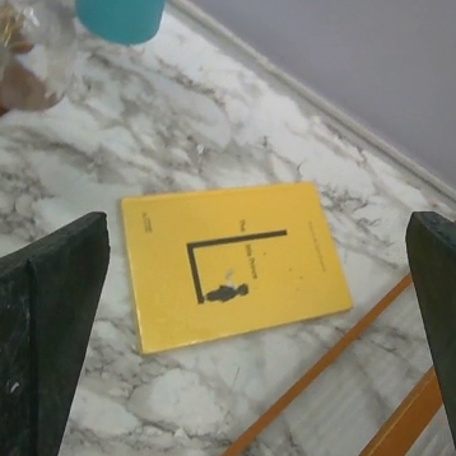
farther one between the marble at <175, 112> and the yellow booklet at <232, 261>: the marble
